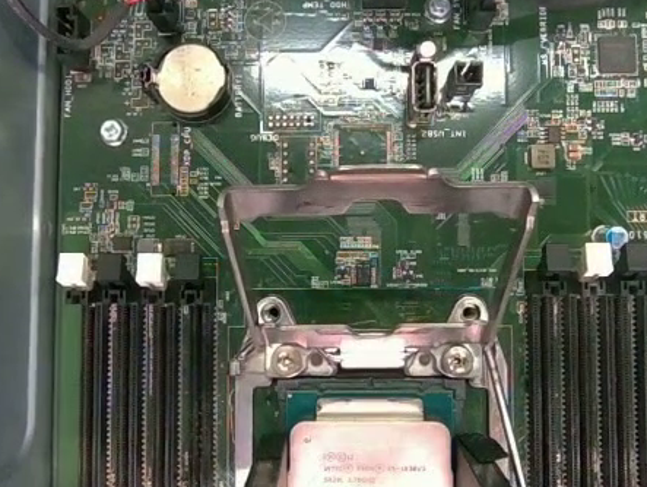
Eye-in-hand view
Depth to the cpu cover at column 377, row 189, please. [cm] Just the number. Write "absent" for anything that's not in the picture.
16.5
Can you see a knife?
no
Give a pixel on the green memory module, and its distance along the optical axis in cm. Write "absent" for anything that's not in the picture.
absent
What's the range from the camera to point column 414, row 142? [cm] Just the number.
16.6
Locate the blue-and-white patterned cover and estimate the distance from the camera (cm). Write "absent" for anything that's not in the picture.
absent
